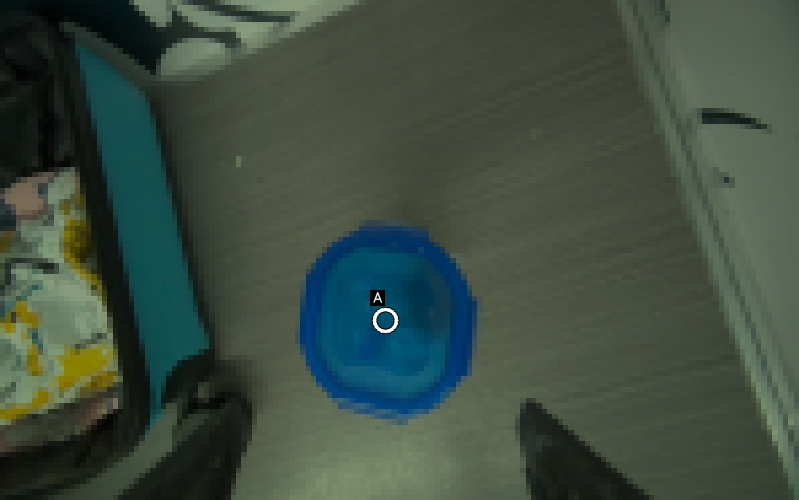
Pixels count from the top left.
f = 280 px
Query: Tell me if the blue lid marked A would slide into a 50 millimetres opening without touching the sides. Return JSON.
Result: {"result": false}
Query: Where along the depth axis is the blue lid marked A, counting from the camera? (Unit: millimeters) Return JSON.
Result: {"result_mm": 135}
